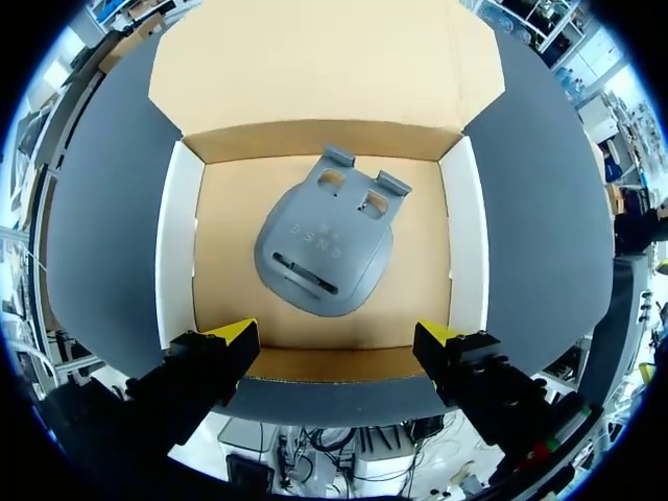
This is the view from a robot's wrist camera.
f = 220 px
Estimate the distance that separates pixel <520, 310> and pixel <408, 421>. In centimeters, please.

Approx. 13.6 centimeters

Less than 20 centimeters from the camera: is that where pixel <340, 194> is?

Yes

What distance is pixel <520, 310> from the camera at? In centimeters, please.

Approx. 14.0 centimeters

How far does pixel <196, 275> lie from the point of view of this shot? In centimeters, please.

Approx. 13.5 centimeters

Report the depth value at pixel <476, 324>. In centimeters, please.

Approx. 10.4 centimeters

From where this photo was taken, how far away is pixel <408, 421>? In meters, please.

Approx. 0.131 meters

